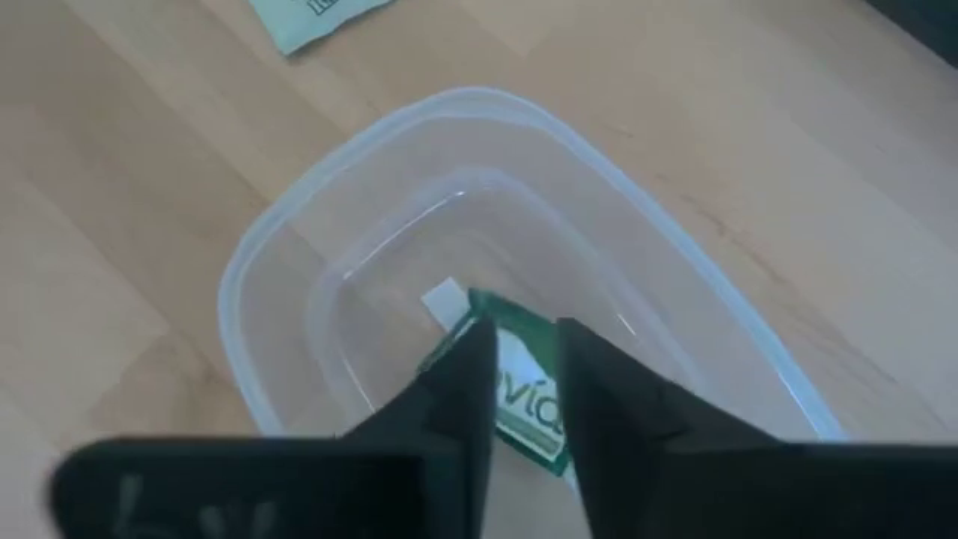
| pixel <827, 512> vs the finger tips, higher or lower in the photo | lower |
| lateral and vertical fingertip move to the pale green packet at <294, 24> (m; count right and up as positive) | (-0.075, 0.076) |
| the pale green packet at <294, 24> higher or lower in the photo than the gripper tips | higher |
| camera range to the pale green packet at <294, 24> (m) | 0.168 |
